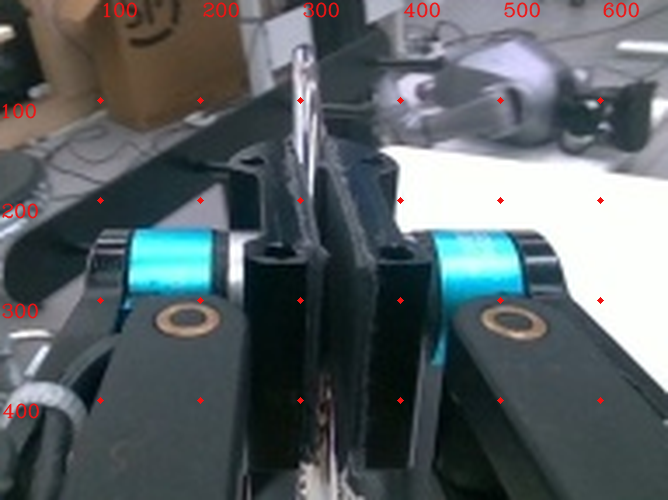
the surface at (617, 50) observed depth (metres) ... 2.68
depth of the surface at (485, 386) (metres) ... 0.07
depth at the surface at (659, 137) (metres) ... 2.11
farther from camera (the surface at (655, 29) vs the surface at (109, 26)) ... surface at (655, 29)
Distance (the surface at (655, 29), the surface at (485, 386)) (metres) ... 3.10
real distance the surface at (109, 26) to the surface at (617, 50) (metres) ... 1.73
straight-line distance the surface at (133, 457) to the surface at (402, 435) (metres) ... 0.04
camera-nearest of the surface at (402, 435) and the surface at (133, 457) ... surface at (133, 457)
